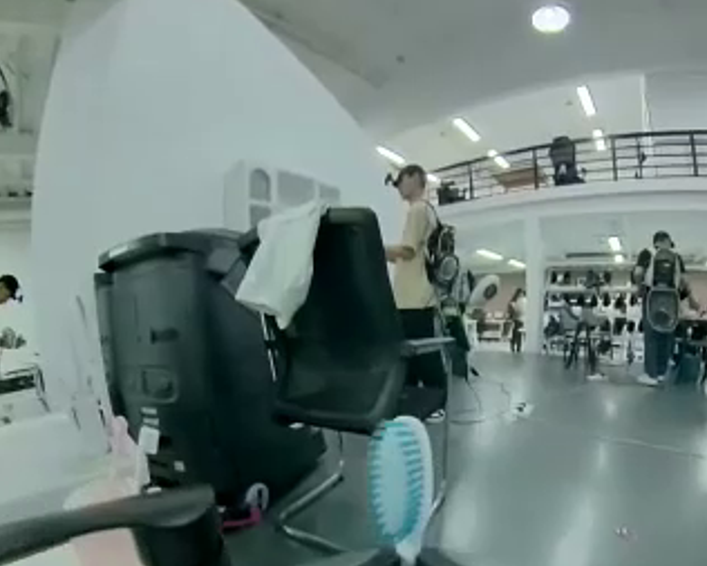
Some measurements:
**Question:** please estimate depth for pixel (500, 166)
Tell me briefly.
**Answer:** I'd estimate 588 cm.

**Question:** Please tell me the depth of pixel (406, 126) as seen from the camera. Tell me briefly.
**Answer:** Close to 672 cm.

**Question:** How far back from the lens is pixel (385, 406)? Tell me briefly.
**Answer:** 83 cm from the camera.

**Question:** Where along the depth axis is pixel (535, 323), counting from the camera? Tell me briefly.
**Answer:** I'd estimate 496 cm.

**Question:** Guess how far pixel (634, 506) is from the lens. Tell me briefly.
**Answer:** 82 cm or so.

**Question:** How much distance separates the camera from pixel (332, 117)? Tell me briefly.
**Answer:** Around 345 cm.

**Question:** Range to pixel (300, 108)? Tell me briefly.
**Answer:** I'd say 313 cm.

